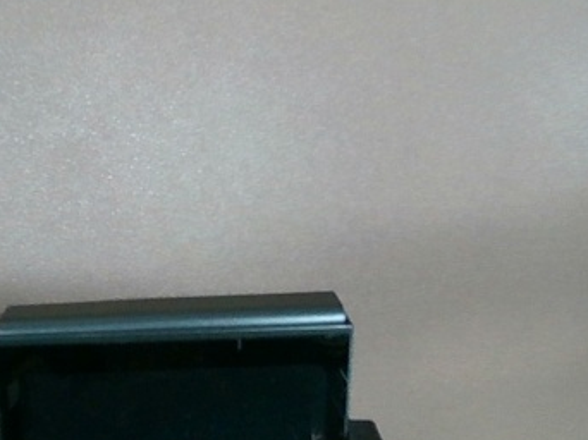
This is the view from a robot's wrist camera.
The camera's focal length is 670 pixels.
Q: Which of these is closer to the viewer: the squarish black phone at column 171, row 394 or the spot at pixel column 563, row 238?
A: the squarish black phone at column 171, row 394
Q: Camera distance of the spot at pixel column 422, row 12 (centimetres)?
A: 21.3 cm
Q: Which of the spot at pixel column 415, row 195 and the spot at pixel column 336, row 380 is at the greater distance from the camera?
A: the spot at pixel column 415, row 195
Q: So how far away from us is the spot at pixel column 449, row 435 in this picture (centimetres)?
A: 21.3 cm
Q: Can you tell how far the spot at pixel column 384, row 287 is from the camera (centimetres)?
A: 20.4 cm
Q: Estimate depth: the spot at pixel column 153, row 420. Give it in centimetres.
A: 13.2 cm
